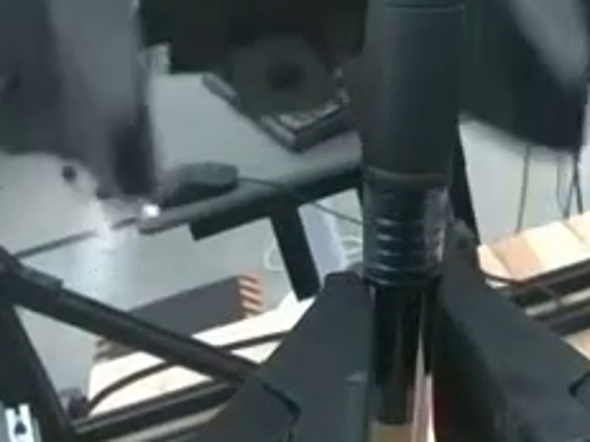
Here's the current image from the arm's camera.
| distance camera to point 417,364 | 4.0 inches. |
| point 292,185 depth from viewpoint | 41.3 inches. |
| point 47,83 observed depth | 5.6 inches. |
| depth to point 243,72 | 6.9 inches. |
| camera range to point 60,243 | 131.3 inches. |
